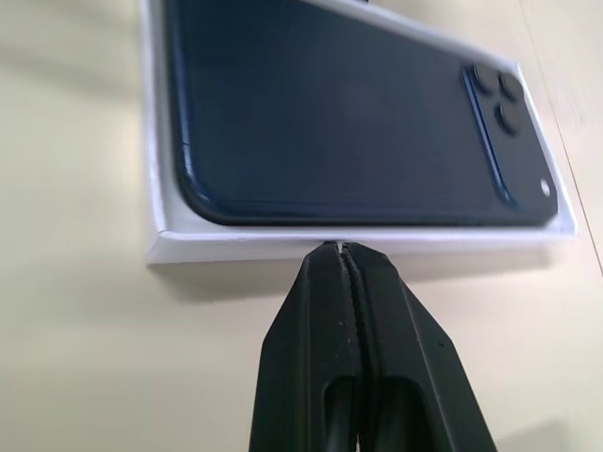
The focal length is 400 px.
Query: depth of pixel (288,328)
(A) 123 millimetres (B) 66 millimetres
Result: B
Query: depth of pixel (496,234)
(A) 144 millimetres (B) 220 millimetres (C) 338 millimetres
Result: A
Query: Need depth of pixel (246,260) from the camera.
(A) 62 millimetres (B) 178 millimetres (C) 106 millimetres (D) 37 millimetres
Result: C
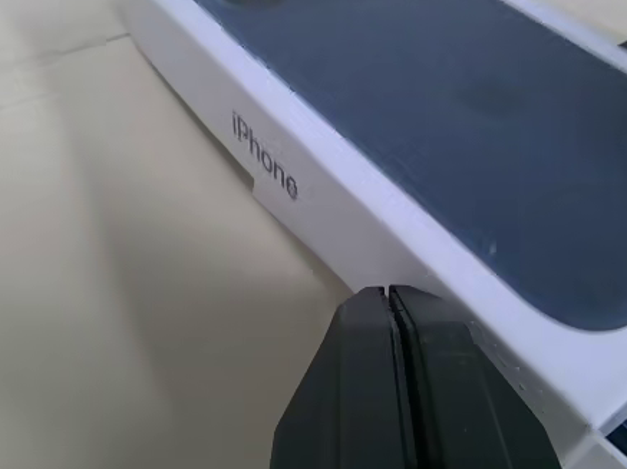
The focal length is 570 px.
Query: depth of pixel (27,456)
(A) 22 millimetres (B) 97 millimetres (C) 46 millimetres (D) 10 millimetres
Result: B
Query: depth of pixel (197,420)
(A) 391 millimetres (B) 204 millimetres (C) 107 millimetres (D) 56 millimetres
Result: C
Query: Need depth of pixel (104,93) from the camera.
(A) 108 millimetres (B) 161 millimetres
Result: B
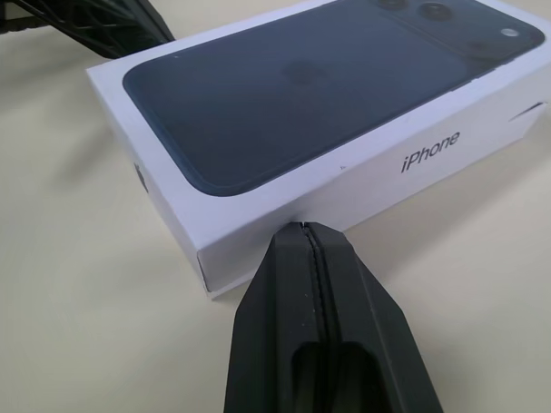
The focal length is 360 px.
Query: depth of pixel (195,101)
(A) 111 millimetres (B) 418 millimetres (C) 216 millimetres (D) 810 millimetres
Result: A
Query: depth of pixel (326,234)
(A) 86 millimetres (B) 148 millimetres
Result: A
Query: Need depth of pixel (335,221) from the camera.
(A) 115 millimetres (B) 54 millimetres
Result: A
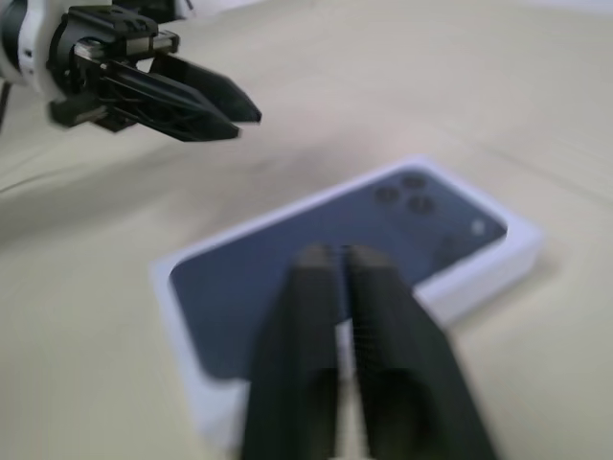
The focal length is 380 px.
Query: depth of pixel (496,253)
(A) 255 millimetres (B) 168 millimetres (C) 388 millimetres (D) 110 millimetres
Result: B
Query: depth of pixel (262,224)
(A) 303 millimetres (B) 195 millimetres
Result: B
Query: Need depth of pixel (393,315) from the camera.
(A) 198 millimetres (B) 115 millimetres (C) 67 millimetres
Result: C
